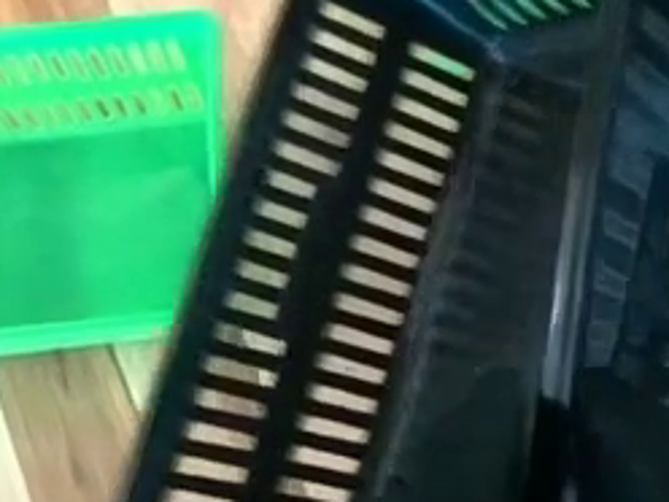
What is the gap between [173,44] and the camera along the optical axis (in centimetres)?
33.5

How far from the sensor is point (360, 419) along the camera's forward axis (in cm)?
20.2

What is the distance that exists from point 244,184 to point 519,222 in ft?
0.203

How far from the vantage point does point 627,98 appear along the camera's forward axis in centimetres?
11.8

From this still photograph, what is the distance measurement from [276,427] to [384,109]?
3.04 inches

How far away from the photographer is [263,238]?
7.93 inches

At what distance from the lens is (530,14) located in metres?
0.195

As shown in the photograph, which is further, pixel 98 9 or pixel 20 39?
pixel 98 9

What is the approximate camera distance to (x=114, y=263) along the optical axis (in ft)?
1.166

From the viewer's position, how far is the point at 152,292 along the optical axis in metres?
0.349

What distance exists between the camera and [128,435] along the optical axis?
331 millimetres

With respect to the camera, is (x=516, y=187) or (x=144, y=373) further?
(x=144, y=373)

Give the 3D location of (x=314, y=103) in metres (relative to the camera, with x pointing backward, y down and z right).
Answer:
(-0.203, -0.034, -0.004)

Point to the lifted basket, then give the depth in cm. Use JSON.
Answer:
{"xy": [422, 222], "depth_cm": 21.0}

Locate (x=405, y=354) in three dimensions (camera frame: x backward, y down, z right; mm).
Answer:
(-205, 24, 17)

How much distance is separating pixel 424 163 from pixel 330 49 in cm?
3.4

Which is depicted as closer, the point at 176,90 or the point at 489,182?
the point at 489,182

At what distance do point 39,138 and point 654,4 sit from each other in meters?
0.304
